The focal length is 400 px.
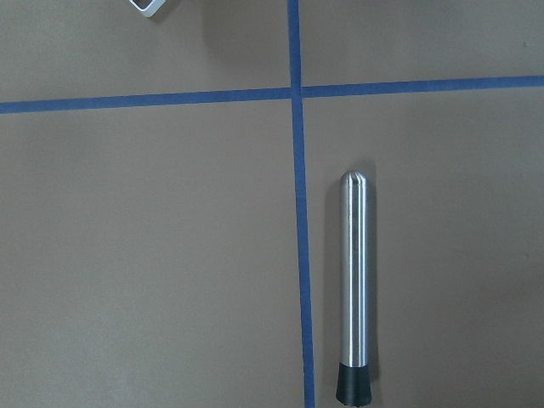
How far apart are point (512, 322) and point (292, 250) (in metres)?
0.219

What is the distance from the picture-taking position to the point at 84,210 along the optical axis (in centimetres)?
36.8

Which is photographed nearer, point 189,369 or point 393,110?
point 393,110

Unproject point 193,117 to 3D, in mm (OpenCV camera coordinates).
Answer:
(-72, -80, 359)

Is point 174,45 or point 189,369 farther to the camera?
point 189,369

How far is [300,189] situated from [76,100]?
8.62 inches

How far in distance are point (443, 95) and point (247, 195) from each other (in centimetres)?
19.8

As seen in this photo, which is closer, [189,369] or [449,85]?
[449,85]

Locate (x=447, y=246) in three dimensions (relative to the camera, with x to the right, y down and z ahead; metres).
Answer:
(0.162, 0.037, 0.366)

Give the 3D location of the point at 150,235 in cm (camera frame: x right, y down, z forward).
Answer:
(-11.3, 2.8, 36.9)

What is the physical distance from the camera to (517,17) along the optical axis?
1.140 feet

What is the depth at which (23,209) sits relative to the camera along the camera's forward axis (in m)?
0.368

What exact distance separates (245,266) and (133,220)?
4.41 inches

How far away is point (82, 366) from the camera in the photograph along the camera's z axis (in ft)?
1.249

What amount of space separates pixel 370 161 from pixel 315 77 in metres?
0.090

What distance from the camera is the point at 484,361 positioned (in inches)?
14.76

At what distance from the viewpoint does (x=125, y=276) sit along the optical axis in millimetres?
373

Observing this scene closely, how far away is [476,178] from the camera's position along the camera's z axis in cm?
36.0

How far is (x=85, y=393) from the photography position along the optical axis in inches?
15.07

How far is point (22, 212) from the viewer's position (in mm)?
368

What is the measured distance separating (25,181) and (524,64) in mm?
466
